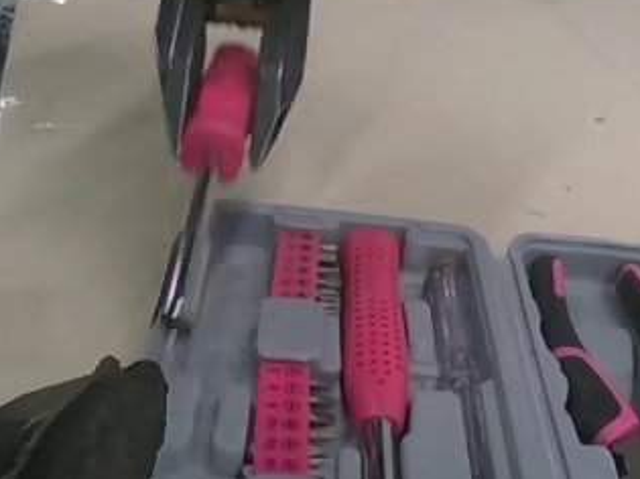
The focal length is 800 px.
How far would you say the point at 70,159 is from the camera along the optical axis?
38.0 centimetres

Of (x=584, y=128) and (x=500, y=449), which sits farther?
(x=584, y=128)

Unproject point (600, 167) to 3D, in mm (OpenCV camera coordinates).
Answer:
(156, -40, 441)

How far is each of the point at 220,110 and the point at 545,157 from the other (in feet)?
0.791

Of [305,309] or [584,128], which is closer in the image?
[305,309]

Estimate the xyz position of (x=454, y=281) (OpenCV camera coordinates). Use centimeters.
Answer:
(5.2, 1.6, 31.1)

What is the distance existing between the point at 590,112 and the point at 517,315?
253 mm

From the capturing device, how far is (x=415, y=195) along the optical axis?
1.273 ft

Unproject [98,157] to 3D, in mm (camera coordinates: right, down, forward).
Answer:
(-101, -37, 384)

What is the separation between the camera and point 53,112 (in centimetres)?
41.5

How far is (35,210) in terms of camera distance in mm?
345

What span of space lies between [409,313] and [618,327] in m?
0.085

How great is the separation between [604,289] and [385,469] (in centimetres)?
14.5

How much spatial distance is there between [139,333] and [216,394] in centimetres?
4.8

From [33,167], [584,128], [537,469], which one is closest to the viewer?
[537,469]

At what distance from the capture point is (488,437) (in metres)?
0.245

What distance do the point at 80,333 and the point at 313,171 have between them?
5.92 inches

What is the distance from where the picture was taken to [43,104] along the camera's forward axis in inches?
16.51

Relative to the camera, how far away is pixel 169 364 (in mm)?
260

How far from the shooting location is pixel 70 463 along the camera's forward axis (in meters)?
0.073

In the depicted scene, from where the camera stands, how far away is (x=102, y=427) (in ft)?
0.267

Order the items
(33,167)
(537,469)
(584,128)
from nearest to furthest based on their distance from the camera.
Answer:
(537,469) → (33,167) → (584,128)

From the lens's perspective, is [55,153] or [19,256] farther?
[55,153]
